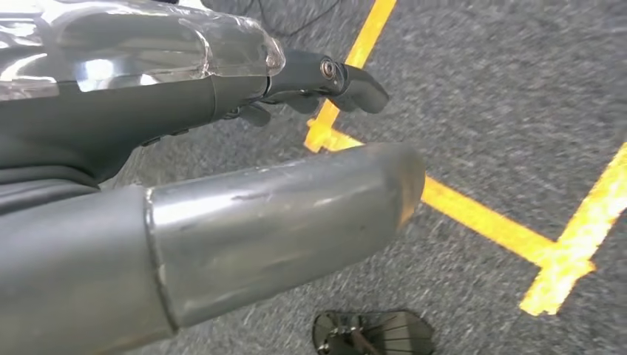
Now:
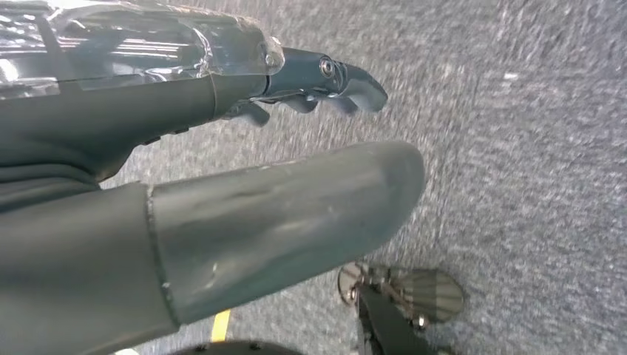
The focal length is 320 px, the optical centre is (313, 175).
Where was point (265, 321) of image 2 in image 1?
out of view
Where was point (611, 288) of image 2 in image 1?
out of view
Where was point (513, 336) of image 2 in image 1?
out of view
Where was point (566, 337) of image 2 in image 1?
out of view
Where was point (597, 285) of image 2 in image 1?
out of view
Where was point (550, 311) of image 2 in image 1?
out of view
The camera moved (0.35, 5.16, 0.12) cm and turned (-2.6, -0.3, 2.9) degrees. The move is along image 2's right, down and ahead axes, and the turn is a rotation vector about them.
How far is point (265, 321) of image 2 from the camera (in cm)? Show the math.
In image 1: out of view, so can't triangulate
Estimated depth ≈ 56.3 cm
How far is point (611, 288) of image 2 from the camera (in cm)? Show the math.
In image 1: out of view, so can't triangulate
Estimated depth ≈ 37.0 cm
